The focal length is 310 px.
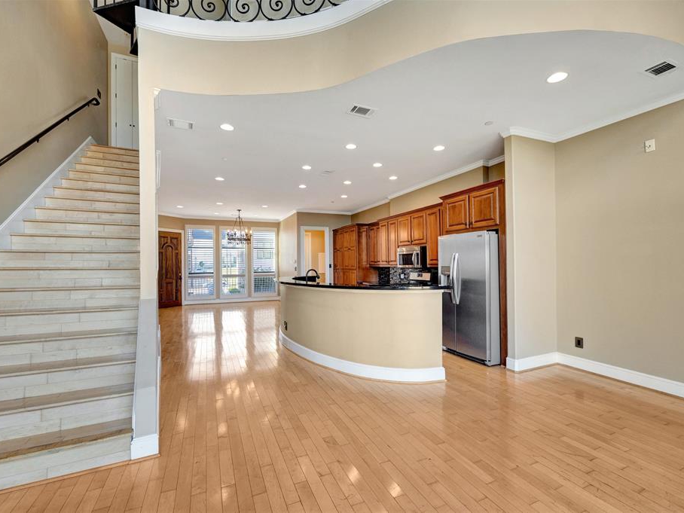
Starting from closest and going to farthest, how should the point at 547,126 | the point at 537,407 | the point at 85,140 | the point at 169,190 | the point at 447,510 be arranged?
the point at 447,510
the point at 537,407
the point at 547,126
the point at 85,140
the point at 169,190

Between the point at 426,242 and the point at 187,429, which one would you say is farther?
the point at 426,242

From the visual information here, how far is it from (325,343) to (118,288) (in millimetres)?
2364

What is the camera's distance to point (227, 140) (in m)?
4.00

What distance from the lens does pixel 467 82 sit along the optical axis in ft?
9.01

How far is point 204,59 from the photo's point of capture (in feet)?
9.85

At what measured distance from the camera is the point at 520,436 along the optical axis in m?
2.38

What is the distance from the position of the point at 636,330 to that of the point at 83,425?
5.14m

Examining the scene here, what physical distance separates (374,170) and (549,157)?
8.27 ft

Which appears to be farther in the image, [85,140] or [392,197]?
[392,197]

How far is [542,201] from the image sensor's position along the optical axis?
3981 mm

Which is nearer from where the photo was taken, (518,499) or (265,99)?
(518,499)

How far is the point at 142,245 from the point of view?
9.00 ft

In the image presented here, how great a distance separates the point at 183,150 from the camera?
4.27 meters

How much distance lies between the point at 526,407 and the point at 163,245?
9871 mm

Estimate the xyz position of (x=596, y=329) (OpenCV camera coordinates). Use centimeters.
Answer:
(301, 86, 366)

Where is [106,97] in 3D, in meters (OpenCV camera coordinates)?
(-4.91, -3.31, 6.43)

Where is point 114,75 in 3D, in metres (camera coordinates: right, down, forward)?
(-4.88, -3.87, 6.60)

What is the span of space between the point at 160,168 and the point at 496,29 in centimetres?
493

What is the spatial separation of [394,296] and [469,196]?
199 cm

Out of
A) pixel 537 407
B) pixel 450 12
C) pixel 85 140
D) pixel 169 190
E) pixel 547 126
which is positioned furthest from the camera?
pixel 169 190

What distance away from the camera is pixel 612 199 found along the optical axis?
3498mm

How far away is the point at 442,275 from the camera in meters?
4.61
